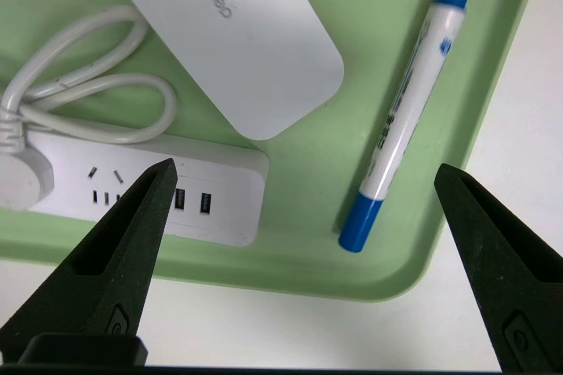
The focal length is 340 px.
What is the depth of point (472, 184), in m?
0.101
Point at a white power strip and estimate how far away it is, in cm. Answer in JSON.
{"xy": [223, 171], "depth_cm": 17.3}
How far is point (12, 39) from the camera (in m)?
0.179
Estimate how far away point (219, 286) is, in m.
0.248
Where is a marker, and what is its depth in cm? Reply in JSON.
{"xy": [443, 21], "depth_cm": 15.4}
